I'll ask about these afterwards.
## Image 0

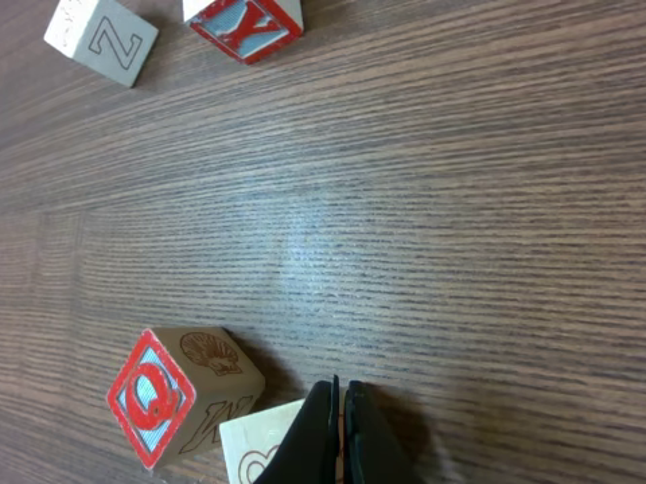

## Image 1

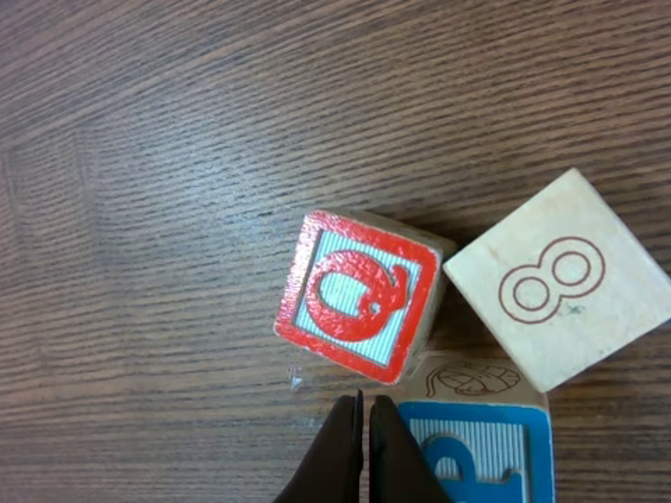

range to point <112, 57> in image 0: 20 cm
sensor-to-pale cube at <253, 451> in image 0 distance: 11 cm
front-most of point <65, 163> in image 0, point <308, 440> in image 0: point <308, 440> in image 0
